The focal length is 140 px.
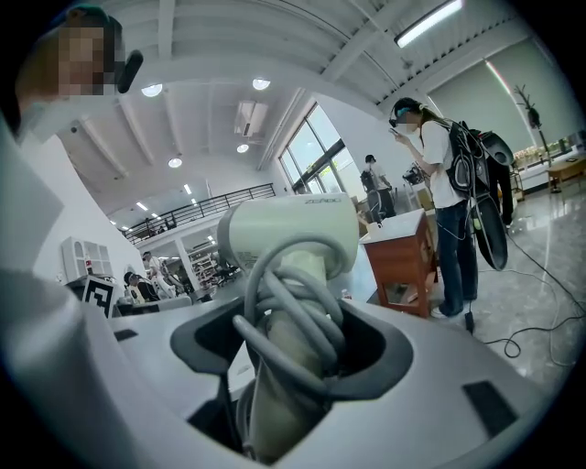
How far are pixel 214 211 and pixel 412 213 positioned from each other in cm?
662.2

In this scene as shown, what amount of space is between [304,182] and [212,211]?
4.237 m

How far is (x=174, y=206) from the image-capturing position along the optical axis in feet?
18.045

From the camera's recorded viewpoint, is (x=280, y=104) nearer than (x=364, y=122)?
No

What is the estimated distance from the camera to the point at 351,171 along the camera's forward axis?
12.459 ft

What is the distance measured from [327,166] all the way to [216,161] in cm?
532.5

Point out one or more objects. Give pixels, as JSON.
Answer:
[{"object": "hair dryer", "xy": [287, 229]}]

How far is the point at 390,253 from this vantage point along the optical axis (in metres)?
0.821

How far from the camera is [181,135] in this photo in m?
3.878

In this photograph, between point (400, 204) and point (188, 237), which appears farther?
point (188, 237)

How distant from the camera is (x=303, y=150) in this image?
4951mm

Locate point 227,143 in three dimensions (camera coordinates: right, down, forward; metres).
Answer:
(-2.905, -3.998, 5.366)

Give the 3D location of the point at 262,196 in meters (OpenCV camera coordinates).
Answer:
(-1.460, -1.739, 6.791)

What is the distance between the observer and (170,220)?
4.861m

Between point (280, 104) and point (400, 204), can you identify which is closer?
point (400, 204)

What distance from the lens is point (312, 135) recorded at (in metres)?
4.305

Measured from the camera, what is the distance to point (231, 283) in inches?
150.00

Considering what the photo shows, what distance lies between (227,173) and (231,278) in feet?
16.416
